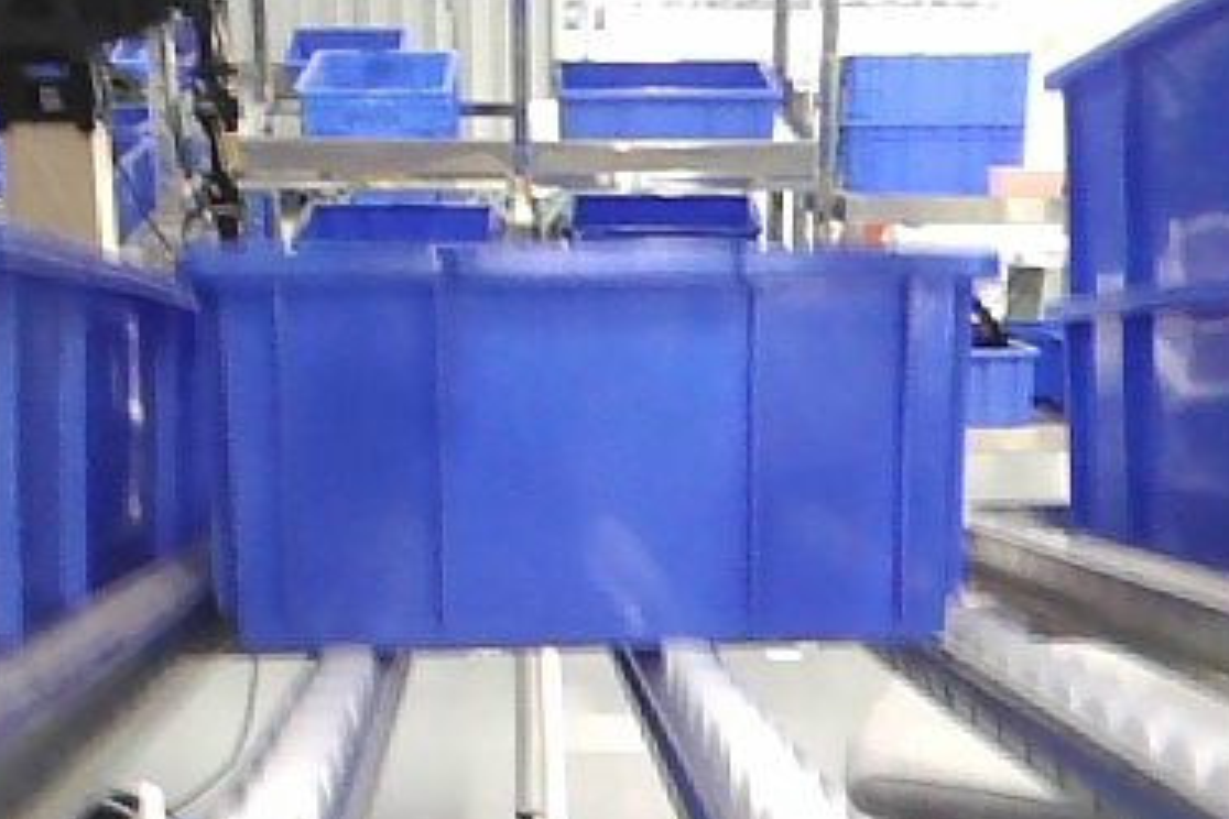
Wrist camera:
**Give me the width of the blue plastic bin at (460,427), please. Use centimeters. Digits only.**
17

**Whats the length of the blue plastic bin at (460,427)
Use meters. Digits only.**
0.32

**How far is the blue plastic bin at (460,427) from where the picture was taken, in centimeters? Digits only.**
70

